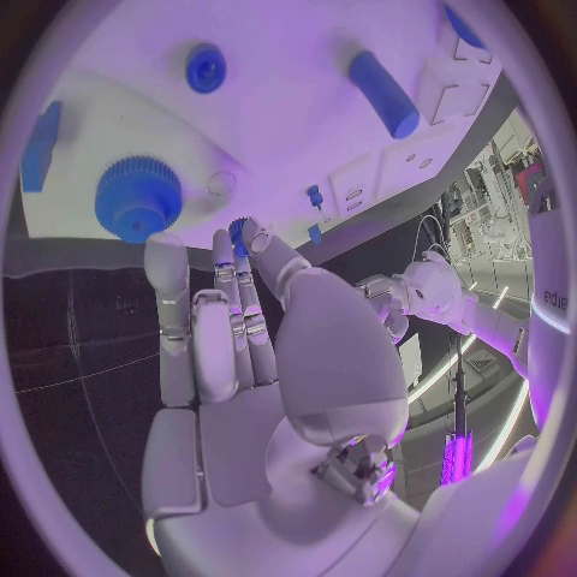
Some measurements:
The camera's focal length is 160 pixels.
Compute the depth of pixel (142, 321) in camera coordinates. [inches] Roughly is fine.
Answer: 19 in
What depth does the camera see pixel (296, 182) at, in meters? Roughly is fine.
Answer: 0.14 m
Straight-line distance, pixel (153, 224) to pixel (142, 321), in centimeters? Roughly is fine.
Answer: 62 cm
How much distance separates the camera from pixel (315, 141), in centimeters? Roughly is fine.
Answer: 10 cm
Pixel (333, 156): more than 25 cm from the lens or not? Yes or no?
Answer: No
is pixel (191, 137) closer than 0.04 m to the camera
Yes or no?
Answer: No
